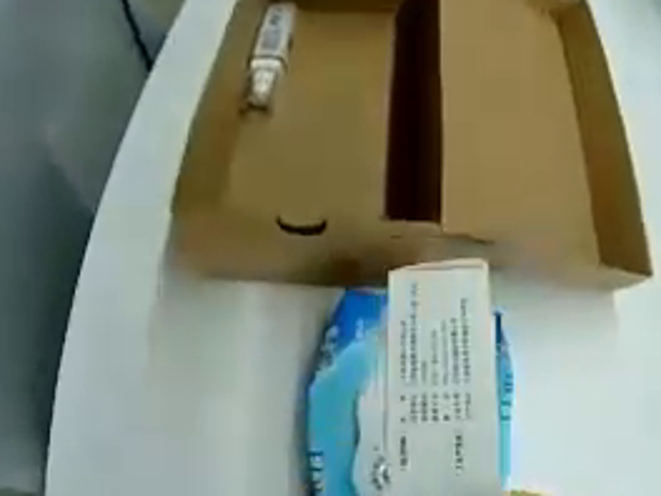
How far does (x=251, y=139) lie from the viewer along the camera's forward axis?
418 millimetres

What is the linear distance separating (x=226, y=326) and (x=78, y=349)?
11.7 cm

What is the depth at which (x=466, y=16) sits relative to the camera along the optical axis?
14.76 inches

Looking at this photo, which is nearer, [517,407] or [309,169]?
[517,407]

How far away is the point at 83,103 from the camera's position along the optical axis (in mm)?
430

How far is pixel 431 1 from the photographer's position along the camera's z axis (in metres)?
0.387

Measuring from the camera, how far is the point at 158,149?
0.423 metres

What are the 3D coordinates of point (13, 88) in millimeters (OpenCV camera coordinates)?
(-261, -125, 356)

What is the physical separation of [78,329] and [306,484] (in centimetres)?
19.8

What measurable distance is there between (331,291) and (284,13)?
25.9cm

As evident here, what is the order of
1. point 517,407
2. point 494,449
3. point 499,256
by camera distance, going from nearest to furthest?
1. point 494,449
2. point 499,256
3. point 517,407

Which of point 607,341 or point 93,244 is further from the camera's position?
point 93,244

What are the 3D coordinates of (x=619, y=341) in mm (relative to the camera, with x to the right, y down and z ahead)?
(205, 68, 333)

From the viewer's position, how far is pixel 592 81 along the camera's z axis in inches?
15.79

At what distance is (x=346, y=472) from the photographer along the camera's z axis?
0.269m

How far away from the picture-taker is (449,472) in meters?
0.112

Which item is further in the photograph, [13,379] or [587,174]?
[587,174]

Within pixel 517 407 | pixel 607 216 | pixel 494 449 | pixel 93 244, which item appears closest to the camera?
pixel 494 449

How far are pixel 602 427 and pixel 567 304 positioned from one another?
9.3 centimetres

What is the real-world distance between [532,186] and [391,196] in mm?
105

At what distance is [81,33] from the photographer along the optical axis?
0.410 metres

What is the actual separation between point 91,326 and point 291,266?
0.161m

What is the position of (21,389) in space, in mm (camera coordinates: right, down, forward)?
(-236, 99, 336)
